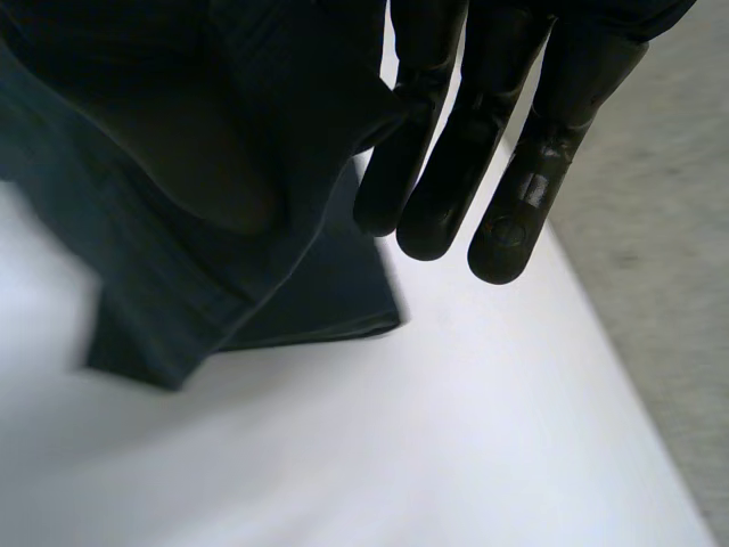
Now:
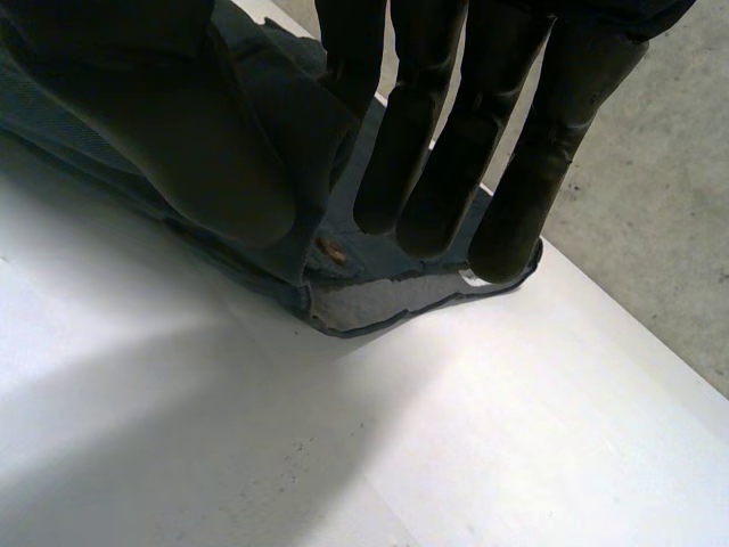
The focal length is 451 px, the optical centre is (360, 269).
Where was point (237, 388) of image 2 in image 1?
[235, 435]
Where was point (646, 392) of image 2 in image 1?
[597, 479]
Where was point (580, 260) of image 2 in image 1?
[607, 324]
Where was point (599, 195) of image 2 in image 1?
[650, 273]
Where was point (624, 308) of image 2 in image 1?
[631, 382]
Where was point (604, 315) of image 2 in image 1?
[601, 389]
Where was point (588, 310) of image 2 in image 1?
[585, 383]
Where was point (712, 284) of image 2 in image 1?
[722, 395]
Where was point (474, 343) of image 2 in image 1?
[444, 413]
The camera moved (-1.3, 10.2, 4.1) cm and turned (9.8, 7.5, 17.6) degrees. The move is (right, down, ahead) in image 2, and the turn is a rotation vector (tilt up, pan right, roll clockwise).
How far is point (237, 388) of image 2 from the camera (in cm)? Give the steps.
Match in image 1: (235, 435)
Lens distortion: small
Corrected for the turn = (235, 435) rotated by (-9.8, -7.5, -17.6) degrees = (232, 583)
Shift in y = 583 - 388 = 195 px
Pixels from centre = 583 - 269 = 314 px
Depth = (focal length · move down - pixels from centre · move ahead) / shift = (451 · 10.2 - 314 · 4.1) / 195 = (4600.2 - 1287.4) / 195 = 3312.8 / 195 = 17.0 cm
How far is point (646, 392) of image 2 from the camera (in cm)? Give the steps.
Match in image 1: (597, 479)
Lens distortion: small
Corrected for the turn = (597, 479) rotated by (-9.8, -7.5, -17.6) degrees = (606, 484)
Shift in y = 484 - 392 = 92 px
Pixels from centre = 484 - 269 = 215 px
Depth = (focal length · move down - pixels from centre · move ahead) / shift = (451 · 10.2 - 215 · 4.1) / 92 = (4600.2 - 881.5) / 92 = 3718.7 / 92 = 40.4 cm
